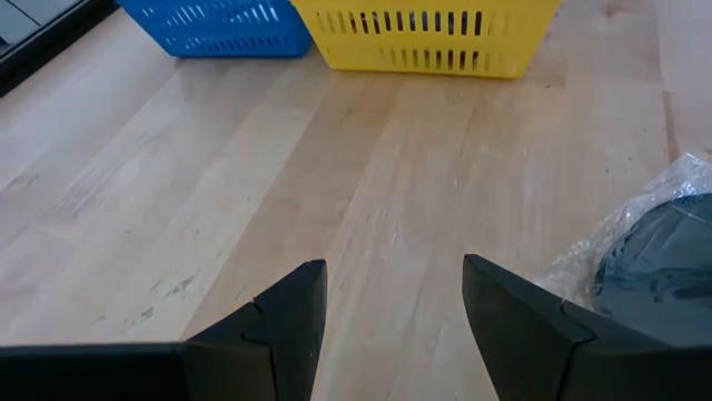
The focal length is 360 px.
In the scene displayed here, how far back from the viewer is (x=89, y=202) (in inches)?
8.64

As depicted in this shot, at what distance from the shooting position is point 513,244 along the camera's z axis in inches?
6.14

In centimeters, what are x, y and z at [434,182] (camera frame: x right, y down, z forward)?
(3.8, -1.2, 18.2)

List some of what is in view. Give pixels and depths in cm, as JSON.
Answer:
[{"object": "pouch", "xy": [656, 262], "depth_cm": 13.7}]

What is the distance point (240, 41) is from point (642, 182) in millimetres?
262

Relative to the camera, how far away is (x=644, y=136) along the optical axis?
0.176 metres

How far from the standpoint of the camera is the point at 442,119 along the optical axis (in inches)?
8.12

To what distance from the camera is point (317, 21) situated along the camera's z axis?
0.215 metres

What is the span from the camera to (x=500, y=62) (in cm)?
20.4

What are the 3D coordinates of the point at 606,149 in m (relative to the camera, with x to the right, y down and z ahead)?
(0.122, -0.027, 0.175)

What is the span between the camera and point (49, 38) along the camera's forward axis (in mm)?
343

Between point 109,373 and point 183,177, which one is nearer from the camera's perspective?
point 109,373

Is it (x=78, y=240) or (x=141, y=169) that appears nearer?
(x=78, y=240)

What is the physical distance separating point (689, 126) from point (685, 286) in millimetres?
92

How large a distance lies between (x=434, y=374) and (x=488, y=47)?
0.168 metres

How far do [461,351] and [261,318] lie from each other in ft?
0.309

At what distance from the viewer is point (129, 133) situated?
254mm

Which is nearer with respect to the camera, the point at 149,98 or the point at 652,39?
the point at 652,39
